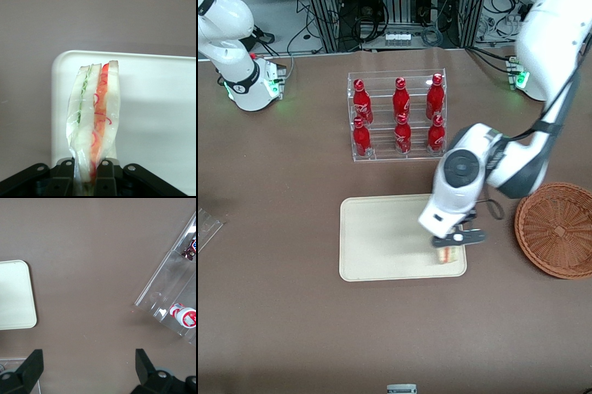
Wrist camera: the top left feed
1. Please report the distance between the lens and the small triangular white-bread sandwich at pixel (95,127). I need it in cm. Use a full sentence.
In this image, the depth of the small triangular white-bread sandwich at pixel (95,127) is roughly 13.1 centimetres.
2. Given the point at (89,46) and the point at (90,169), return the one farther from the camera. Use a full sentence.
Comparing the point at (90,169) and the point at (89,46), the more distant object is the point at (89,46).
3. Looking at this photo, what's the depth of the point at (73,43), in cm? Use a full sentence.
Looking through the camera, the point at (73,43) is about 27.4 centimetres away.
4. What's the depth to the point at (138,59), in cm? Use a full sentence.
From the lens, the point at (138,59) is about 26.9 centimetres away.
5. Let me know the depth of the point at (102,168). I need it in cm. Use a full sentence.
The point at (102,168) has a depth from the camera of 11.1 centimetres.
